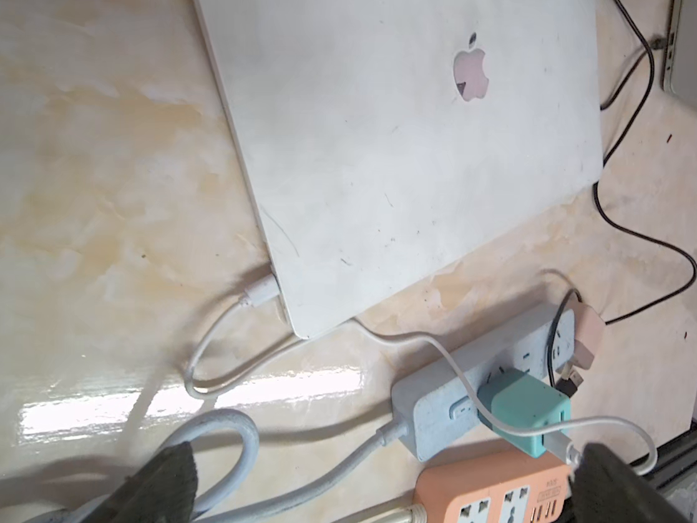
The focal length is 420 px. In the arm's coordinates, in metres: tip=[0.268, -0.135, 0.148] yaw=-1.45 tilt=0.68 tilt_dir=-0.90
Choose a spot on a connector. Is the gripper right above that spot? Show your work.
Connector: at (262, 291)
Spot straight below the gripper: (224, 320)
Offset right in the picture ≈ 0.018 m
Offset up in the picture ≈ 0.012 m
Picture right, in the arm's axes = (cos(yaw), sin(yaw)) = (cos(-1.45), sin(-1.45)) = (0.121, -0.993)
Picture up, in the arm's axes = (-sin(yaw), cos(yaw)) = (0.993, 0.121)
Move = offset right × picture right + offset up × picture up = 0.018 × (0.121, -0.993) + 0.012 × (0.993, 0.121) = (0.014, -0.016) m
Goal = tip + move = (0.268, -0.135) + (0.014, -0.016) = (0.282, -0.151) m
Distance to move = √(0.014² + (-0.016)²) = 0.021 m
Lined up (within 0.02 m)? 0.021 ≥ 0.02, so no
